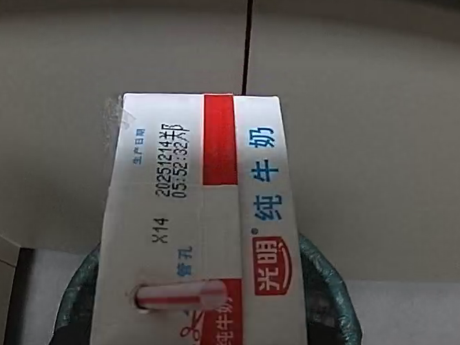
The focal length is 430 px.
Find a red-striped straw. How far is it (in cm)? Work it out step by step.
Location: (202, 293)
Endpoints: (135, 296), (226, 295)
Size in pixels = √((226 - 135)² + (296 - 295)²) = 91 px
Real size ≈ 1.6 cm
Depth = focal length · real size / size in pixels = 430 · 1.6 / 91 = 7.6 cm
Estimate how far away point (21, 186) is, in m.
0.445
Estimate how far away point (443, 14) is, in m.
0.154
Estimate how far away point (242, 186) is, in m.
0.086
